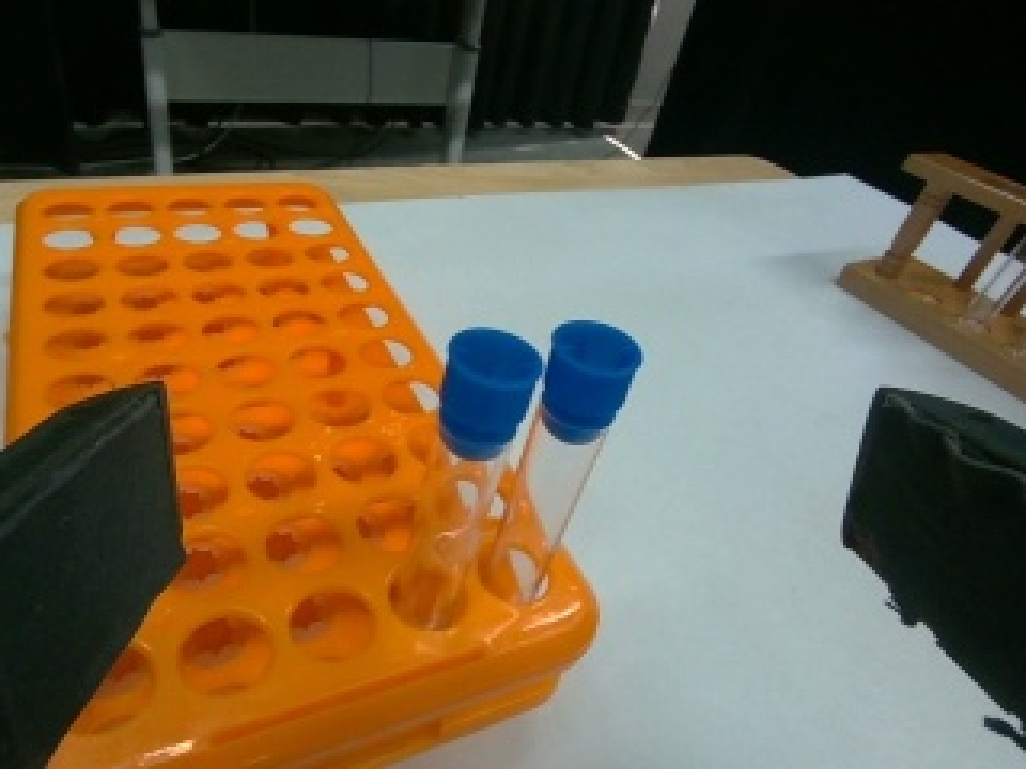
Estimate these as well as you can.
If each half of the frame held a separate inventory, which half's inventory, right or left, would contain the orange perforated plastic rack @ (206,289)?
Left
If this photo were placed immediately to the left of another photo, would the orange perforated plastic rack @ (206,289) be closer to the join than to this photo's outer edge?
No
